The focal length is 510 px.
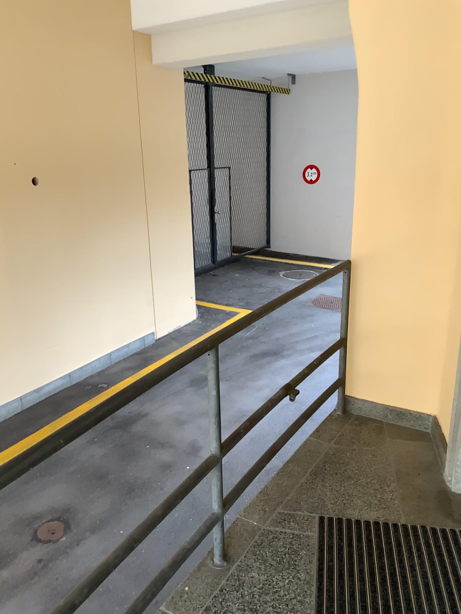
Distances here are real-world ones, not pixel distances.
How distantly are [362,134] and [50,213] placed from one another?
3.36 metres

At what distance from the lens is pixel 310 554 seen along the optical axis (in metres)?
2.01

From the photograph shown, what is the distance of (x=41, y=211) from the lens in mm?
4906

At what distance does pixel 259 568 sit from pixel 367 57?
2387 millimetres

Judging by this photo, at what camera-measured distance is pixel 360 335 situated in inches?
116

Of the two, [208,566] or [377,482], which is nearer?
[208,566]

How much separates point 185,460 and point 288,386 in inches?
81.0

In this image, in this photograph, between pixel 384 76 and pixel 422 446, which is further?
pixel 422 446

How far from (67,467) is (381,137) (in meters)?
3.36

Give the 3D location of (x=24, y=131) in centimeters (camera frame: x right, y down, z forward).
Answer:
(-188, -154, 466)

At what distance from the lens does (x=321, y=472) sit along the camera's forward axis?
2.51 meters

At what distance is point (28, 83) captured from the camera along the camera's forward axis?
4605 mm

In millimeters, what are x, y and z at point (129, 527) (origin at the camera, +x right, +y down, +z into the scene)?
(-669, 1526, 3422)

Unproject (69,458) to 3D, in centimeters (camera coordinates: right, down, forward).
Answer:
(-132, 131, 423)

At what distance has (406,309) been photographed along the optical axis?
2791 millimetres

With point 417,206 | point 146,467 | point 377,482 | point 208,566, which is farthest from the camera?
point 146,467

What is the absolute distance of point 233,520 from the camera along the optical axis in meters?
2.17

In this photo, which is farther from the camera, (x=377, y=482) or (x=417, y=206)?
(x=417, y=206)

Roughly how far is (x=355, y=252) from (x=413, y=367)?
2.37 ft

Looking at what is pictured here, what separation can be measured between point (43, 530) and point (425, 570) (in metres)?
2.53

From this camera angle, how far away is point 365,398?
9.98 feet

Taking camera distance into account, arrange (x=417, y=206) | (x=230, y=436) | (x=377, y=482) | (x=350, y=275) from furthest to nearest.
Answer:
1. (x=350, y=275)
2. (x=417, y=206)
3. (x=377, y=482)
4. (x=230, y=436)

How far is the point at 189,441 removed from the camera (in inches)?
175
